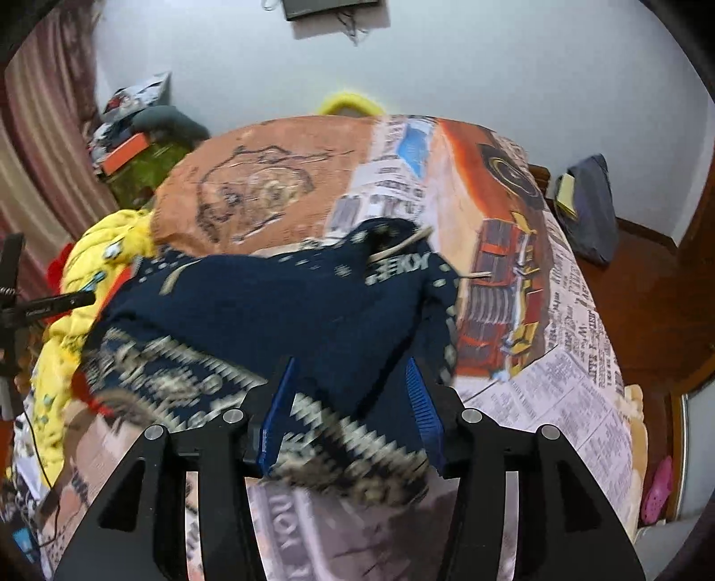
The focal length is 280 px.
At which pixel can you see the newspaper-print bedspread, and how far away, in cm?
(559, 402), 16.6 cm

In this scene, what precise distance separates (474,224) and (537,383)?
0.754 feet

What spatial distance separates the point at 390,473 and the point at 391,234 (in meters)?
0.191

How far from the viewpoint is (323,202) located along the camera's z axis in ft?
1.190

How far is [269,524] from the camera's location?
0.139 m

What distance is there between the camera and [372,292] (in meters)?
0.202

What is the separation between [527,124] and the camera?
84.5 cm

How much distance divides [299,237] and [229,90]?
133.1 centimetres

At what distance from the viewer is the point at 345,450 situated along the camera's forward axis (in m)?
0.137

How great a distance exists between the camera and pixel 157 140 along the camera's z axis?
1046 mm

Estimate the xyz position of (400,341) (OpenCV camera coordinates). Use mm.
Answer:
(33, 29, 174)

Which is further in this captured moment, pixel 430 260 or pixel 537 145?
pixel 537 145

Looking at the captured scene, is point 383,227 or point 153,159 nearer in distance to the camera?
point 383,227

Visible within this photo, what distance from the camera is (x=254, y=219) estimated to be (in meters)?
0.449

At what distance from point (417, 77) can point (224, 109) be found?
3.281 feet

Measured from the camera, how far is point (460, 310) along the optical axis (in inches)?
10.37

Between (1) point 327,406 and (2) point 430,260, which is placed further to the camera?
(2) point 430,260

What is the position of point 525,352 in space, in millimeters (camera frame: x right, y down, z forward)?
(166, 53, 218)
